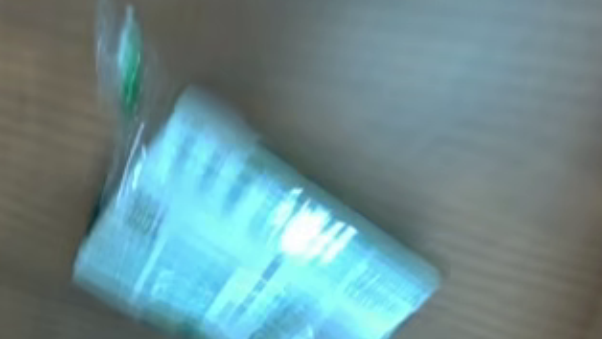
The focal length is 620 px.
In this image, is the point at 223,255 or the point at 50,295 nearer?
the point at 223,255

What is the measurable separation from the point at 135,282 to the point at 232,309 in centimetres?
2.8

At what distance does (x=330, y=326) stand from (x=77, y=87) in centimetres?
10.5

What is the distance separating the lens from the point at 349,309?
0.17 m

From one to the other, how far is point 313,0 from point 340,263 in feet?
0.26

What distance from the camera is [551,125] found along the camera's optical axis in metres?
0.20

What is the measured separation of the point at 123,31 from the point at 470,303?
0.14m

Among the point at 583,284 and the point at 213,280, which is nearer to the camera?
the point at 213,280

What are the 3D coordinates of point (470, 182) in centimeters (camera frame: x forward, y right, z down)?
(19.7, 5.2, 0.5)

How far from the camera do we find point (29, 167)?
0.631 ft

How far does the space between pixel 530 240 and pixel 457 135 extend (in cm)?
4.1

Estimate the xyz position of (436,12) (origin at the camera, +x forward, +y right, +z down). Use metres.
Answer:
(0.192, 0.040, -0.047)

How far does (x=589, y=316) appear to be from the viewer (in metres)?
0.20

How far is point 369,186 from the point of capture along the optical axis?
19.6cm

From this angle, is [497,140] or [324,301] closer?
[324,301]

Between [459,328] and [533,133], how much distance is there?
6.6cm

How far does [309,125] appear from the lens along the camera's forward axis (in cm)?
19.4

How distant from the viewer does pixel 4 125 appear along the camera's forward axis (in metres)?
0.19

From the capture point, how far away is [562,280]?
0.659 feet

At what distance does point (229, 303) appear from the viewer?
0.17 meters

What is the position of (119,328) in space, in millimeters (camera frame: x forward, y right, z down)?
(198, -60, 52)
